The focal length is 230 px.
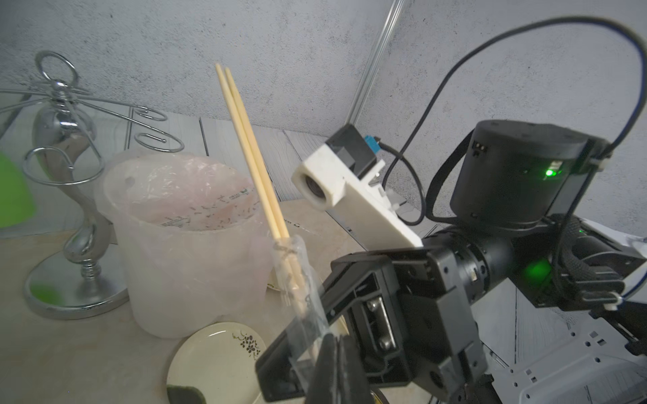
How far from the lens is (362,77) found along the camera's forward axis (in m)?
0.772

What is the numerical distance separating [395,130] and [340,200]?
2.341 ft

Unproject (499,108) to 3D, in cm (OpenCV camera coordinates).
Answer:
(43.3, -25.5, 58.0)

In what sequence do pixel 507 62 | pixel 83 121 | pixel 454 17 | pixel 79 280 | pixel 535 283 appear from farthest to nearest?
pixel 454 17
pixel 507 62
pixel 79 280
pixel 83 121
pixel 535 283

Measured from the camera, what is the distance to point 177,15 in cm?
40.3

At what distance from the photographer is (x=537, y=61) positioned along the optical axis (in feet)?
1.713

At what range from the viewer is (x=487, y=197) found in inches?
5.50

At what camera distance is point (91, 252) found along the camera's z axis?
36.3 centimetres

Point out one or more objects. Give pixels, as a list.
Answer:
- packaging (303, 279)

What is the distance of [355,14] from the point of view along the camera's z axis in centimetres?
62.2

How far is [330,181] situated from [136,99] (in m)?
0.522

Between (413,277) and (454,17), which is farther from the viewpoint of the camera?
(454,17)

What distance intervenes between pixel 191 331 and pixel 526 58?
897 millimetres

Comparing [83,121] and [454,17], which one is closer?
[83,121]

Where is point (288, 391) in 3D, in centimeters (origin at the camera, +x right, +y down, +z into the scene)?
(-2.0, 7.8, 10.6)

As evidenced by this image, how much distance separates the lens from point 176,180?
357 millimetres

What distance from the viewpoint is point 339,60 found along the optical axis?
677 millimetres

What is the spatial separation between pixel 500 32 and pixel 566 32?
12.3 centimetres
